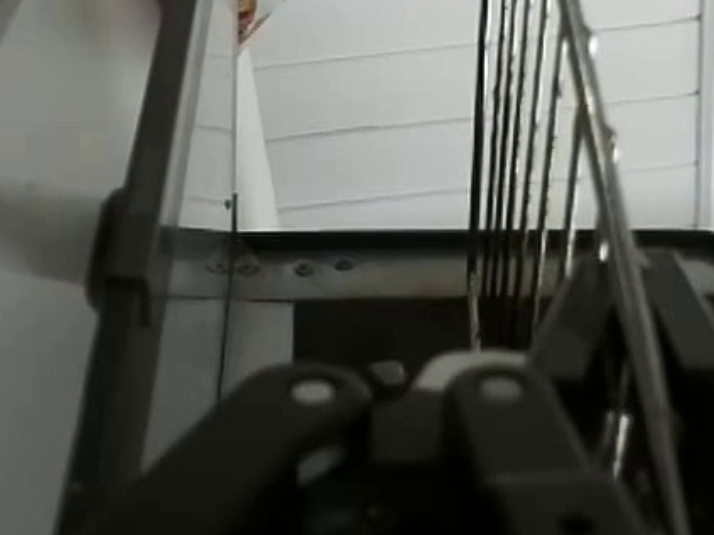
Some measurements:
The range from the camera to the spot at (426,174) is 51.9 in.
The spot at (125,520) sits 4.2 in from the camera.
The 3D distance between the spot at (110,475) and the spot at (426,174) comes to 46.9 in.
